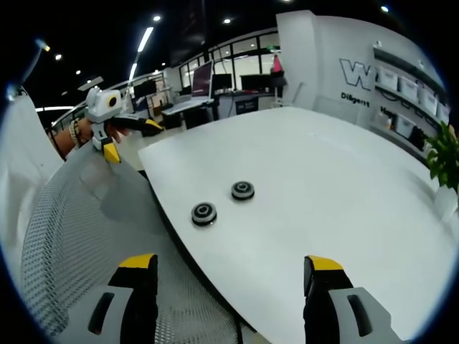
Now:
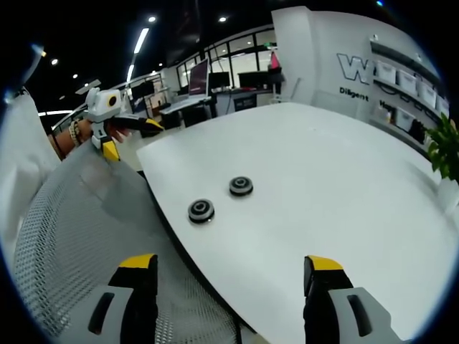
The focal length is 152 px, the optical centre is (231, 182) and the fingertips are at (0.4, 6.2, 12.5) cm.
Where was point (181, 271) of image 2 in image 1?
[182, 272]
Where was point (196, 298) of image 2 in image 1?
[197, 298]
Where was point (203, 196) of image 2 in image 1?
[206, 199]
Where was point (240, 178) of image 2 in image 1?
[242, 182]
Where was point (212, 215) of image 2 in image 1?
[214, 218]
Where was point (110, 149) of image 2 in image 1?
[110, 151]
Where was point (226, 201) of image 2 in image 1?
[228, 205]
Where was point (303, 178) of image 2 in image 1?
[303, 183]
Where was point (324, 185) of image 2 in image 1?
[324, 190]
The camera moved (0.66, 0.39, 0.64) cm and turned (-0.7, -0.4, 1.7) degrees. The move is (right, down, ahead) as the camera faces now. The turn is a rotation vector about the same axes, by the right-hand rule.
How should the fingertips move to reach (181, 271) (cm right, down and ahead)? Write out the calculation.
Match in image 1: (182, 272)
Lens distortion: too large to triangulate
Estimated depth ~ 17.1 cm
Right of the camera ~ -6.8 cm
Down from the camera ~ 12.1 cm
Offset = (right, down, depth) - fingertips = (-6.8, 12.1, 17.1) - (0.4, 6.2, 12.5) = (-7.2, 5.9, 4.6) cm
Between the fingers? no
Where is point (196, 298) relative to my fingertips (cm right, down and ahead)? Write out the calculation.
Match in image 1: (197, 298)
Lens distortion: too large to triangulate
Estimated depth ~ 13.3 cm
Right of the camera ~ -4.0 cm
Down from the camera ~ 13.3 cm
Offset = (right, down, depth) - fingertips = (-4.0, 13.3, 13.3) - (0.4, 6.2, 12.5) = (-4.4, 7.1, 0.8) cm
Between the fingers? no
